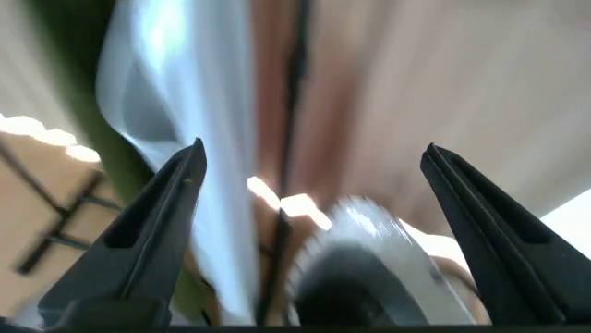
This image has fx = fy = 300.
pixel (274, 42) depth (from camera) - 57.6 centimeters.
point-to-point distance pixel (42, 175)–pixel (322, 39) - 97.9 centimeters.
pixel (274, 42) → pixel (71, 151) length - 85.1 centimeters.
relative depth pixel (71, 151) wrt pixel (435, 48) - 46.3 centimeters.
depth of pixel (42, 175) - 95.1 centimeters.
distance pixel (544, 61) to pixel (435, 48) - 19.5 centimeters.
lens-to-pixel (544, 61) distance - 53.4 centimeters.
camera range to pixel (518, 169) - 77.2 centimeters.
